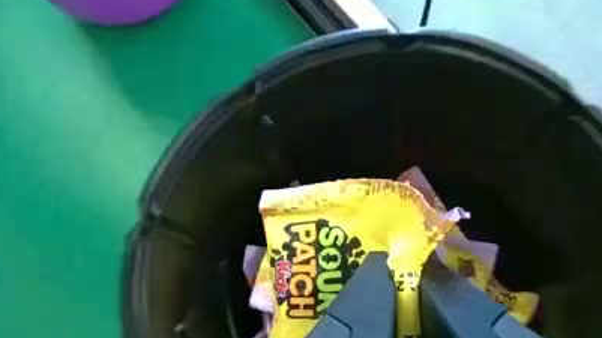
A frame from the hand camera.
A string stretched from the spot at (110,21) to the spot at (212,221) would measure 8.2 inches.
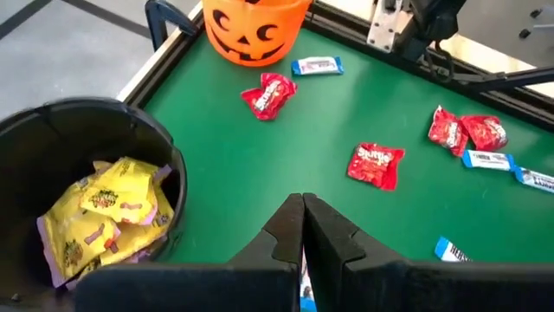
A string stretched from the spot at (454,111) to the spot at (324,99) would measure 10.1 inches.
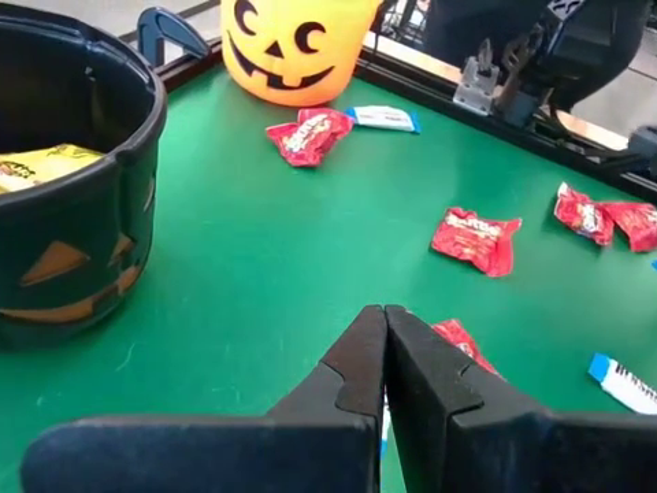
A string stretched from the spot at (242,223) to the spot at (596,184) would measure 17.9 inches.
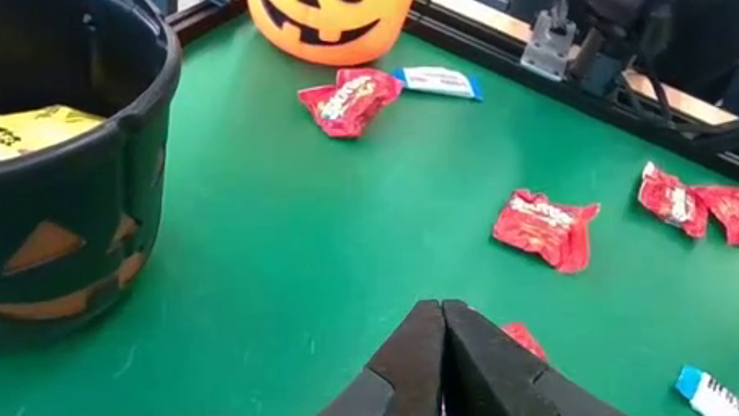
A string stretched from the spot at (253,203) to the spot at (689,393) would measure 12.6 inches.
